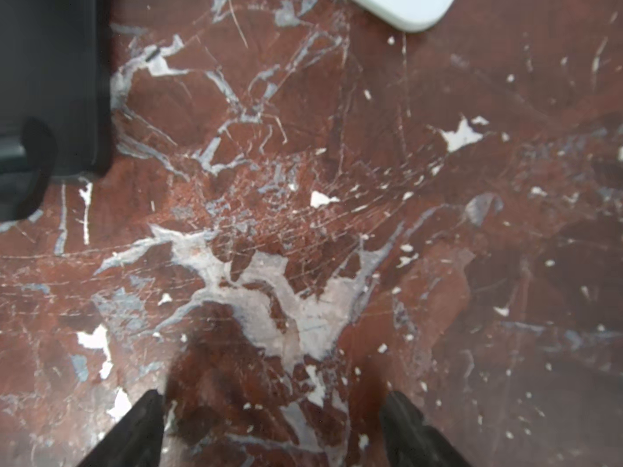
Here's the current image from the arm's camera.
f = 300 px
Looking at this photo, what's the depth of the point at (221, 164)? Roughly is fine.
Approx. 10 centimeters
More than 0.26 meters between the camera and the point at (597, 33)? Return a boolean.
False
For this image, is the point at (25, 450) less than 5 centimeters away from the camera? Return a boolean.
False
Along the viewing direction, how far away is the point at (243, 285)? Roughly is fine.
Approx. 10 centimeters
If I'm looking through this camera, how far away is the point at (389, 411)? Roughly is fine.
Approx. 9 centimeters
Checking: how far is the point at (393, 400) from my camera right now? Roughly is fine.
Approx. 9 centimeters
